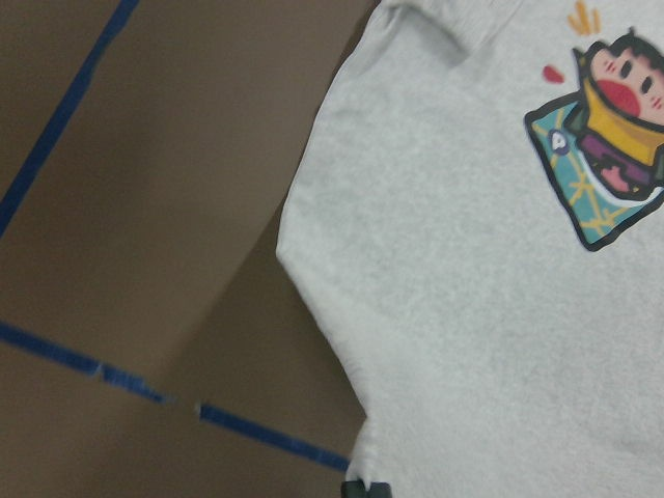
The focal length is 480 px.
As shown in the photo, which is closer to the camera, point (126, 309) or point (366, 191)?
point (126, 309)

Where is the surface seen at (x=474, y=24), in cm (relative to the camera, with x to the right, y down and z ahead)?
(12.0, -19.3, 40.8)

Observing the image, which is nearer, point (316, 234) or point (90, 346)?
point (90, 346)

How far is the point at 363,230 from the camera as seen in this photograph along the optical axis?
14.65 inches

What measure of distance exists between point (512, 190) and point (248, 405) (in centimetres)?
27.5

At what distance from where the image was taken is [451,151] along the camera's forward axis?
1.304 ft

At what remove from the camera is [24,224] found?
307 millimetres

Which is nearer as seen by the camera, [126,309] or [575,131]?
[126,309]

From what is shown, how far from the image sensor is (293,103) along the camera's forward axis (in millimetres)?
362

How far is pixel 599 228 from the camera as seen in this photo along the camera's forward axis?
43.5 cm

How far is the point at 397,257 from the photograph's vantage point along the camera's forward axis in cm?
37.8

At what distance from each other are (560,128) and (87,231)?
1.291 ft

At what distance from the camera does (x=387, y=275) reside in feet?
1.231

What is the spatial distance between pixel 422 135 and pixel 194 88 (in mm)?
179

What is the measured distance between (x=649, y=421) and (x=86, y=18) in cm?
56.6

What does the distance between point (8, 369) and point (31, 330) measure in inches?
1.06

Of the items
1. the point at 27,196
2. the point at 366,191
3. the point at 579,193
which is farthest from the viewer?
the point at 579,193

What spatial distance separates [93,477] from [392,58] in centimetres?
37.0

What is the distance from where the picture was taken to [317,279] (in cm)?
35.8

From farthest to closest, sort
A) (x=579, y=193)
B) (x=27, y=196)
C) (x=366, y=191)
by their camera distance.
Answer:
(x=579, y=193)
(x=366, y=191)
(x=27, y=196)

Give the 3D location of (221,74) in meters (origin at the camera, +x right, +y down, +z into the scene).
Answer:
(-0.080, -0.128, 0.348)

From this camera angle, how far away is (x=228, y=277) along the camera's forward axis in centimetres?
34.2

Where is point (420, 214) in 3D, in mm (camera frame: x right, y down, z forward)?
(71, -30, 386)
